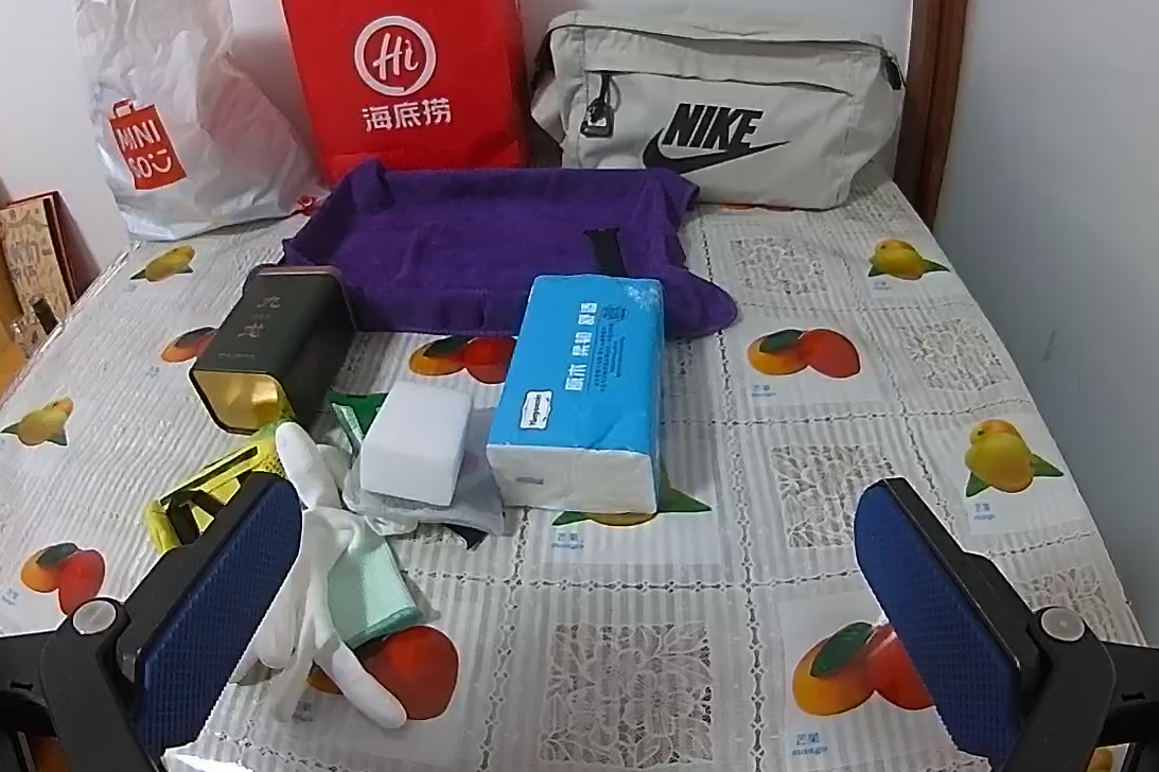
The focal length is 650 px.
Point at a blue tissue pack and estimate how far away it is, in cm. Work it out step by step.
Position in the image: (574, 434)
Edge pixels: (503, 389), (659, 396)
Size in the image = sqrt((659 - 503)**2 + (396 - 389)**2) = 156 px
Actual size ~ 8.7 cm
Depth = focal length * actual size / size in the image = 650 * 8.7 / 156 = 36.2 cm
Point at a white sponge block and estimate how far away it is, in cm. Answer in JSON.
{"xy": [415, 443], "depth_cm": 32.6}
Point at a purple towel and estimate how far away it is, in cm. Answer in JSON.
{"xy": [426, 247], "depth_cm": 59.3}
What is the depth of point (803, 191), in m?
0.612
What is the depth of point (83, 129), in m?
0.742
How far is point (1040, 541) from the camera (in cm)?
29.6
